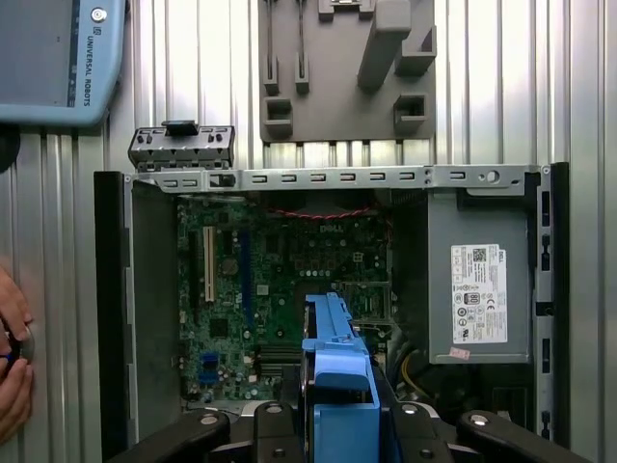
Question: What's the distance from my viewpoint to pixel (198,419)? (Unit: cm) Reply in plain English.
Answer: Pixel (198,419) appears at a camera distance of 10.3 centimeters.

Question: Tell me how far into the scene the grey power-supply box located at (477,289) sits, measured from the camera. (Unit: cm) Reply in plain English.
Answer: Along the camera's viewing axis, the grey power-supply box located at (477,289) is 29.7 centimeters out.

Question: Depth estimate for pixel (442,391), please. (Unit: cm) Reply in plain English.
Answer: Looking through the camera, pixel (442,391) is about 44.7 centimeters away.

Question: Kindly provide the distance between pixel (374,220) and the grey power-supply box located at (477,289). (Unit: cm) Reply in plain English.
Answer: A straight line from pixel (374,220) to the grey power-supply box located at (477,289) would be 15.8 centimeters long.

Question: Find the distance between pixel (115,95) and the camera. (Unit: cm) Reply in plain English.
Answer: Seen from the camera, pixel (115,95) lies at a depth of 46.0 centimeters.

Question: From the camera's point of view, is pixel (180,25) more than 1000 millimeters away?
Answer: No.

